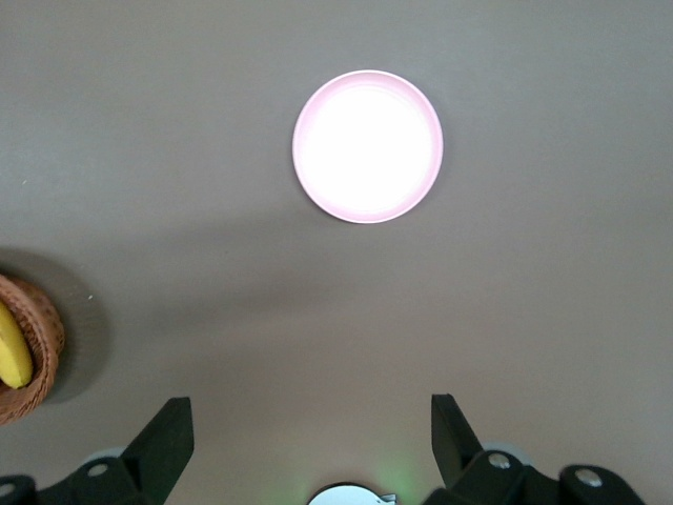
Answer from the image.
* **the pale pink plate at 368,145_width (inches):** 8
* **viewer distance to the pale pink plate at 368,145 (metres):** 0.55
